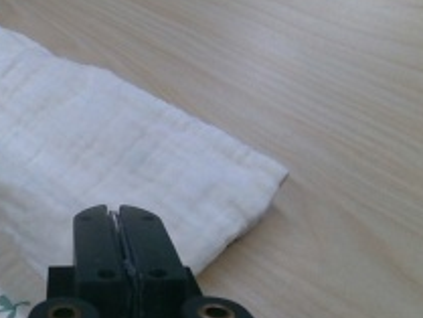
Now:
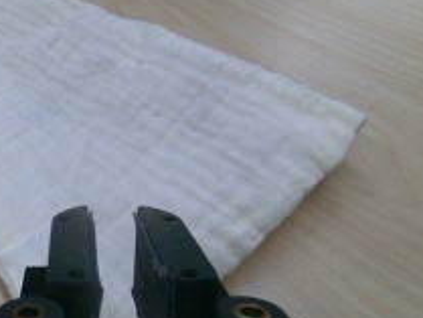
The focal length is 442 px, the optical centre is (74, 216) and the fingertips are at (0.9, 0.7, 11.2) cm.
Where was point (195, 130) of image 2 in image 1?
[133, 173]
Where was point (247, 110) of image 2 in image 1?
[182, 156]
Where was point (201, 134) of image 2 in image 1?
[138, 178]
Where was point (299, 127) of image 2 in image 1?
[227, 176]
